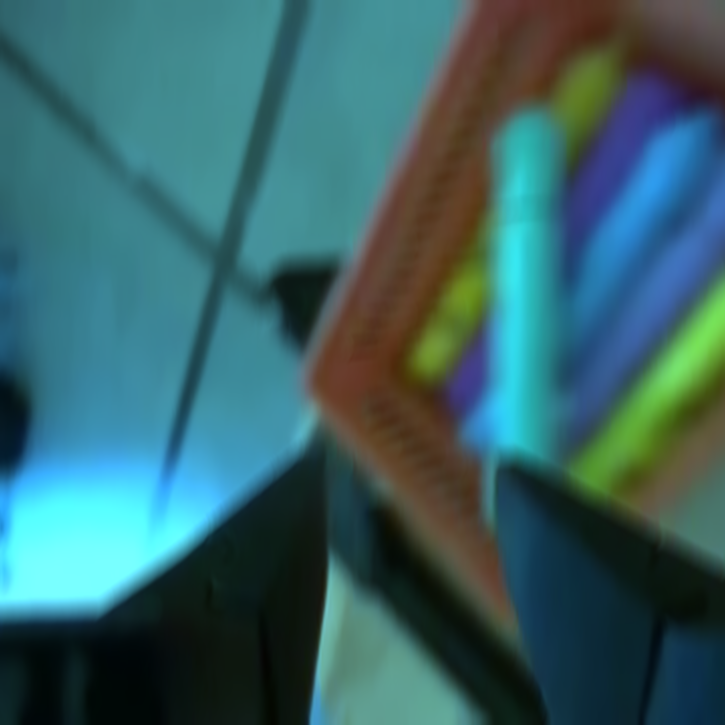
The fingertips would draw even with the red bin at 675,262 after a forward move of 3.2 inches.
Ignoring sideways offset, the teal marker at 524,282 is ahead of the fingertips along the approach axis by 3.3 inches.
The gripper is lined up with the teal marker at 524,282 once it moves 1.4 inches to the right and 0.6 inches up.
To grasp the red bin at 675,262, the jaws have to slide right.
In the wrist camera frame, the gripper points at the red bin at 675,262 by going up.
